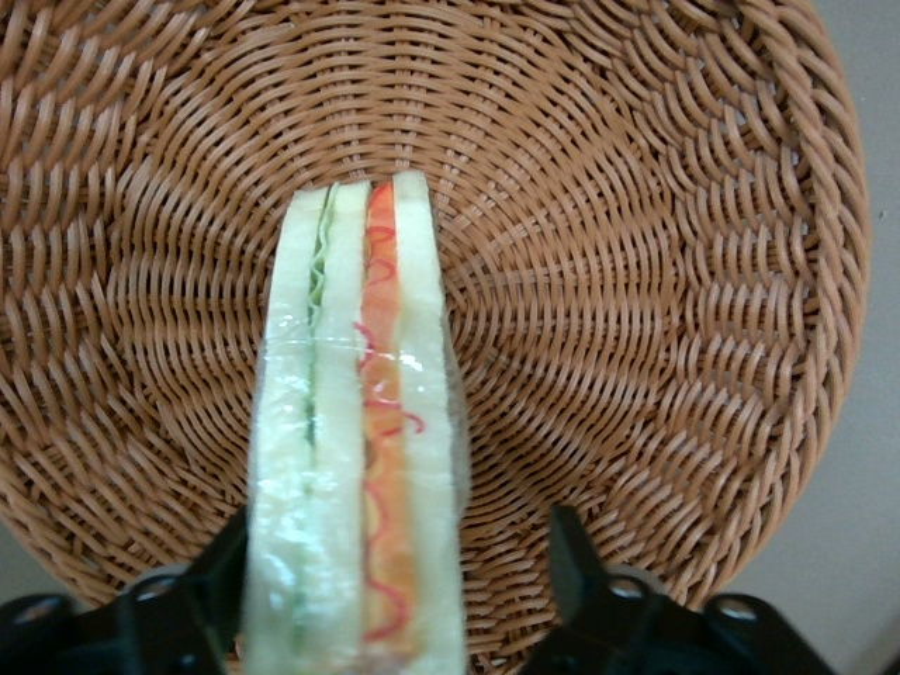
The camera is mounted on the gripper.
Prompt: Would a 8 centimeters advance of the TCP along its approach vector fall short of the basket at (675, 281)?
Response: no

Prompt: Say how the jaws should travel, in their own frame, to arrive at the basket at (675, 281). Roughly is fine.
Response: It's 4 inches right, 3 inches up and 2 inches forward in the gripper's frame.

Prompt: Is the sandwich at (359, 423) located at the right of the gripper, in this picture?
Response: no

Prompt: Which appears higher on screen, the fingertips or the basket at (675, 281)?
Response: In the frame, the basket at (675, 281) appears higher than the fingertips.

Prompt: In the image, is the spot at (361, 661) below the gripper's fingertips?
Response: Yes.

